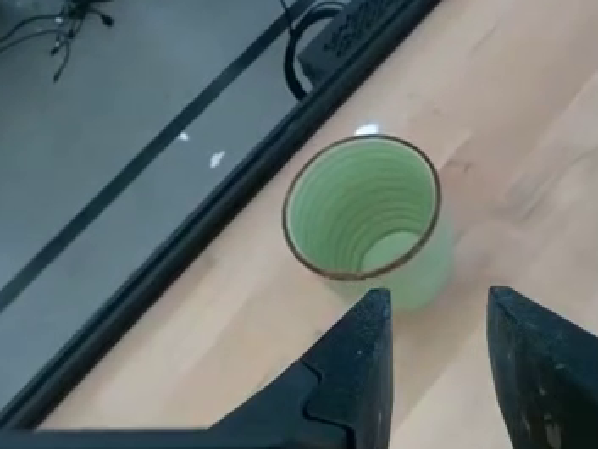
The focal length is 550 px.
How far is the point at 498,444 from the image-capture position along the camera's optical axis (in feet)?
0.990

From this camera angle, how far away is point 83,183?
1.919m

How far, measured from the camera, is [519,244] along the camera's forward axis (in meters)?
0.350

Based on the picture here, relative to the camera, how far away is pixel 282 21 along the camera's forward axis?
1931mm

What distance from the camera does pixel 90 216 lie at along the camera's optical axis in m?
1.834

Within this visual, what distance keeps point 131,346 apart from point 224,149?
1357mm

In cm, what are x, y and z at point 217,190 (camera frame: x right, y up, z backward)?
(-6.2, 2.7, -44.9)

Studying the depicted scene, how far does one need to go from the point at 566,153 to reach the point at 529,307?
321 mm

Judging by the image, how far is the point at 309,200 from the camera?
317mm

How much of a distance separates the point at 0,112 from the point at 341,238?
90.35 inches

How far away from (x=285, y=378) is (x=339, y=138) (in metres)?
0.391

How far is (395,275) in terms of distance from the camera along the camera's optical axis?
0.890 feet

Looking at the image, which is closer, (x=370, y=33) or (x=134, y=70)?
(x=370, y=33)

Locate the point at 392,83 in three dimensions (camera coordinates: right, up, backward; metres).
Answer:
(0.079, 0.119, -0.456)

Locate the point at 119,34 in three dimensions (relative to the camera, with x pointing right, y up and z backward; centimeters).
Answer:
(-69.0, 74.3, -224.6)

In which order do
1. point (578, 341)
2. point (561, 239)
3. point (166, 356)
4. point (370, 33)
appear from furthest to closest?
1. point (370, 33)
2. point (166, 356)
3. point (561, 239)
4. point (578, 341)

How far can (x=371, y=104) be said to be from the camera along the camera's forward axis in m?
0.455

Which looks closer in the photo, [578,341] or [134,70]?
[578,341]

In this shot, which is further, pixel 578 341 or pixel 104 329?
pixel 104 329

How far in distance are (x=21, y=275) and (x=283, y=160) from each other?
1.620 meters

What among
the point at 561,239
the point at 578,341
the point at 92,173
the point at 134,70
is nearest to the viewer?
the point at 578,341

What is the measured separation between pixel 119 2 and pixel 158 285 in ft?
7.297

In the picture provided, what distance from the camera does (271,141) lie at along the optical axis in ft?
1.478
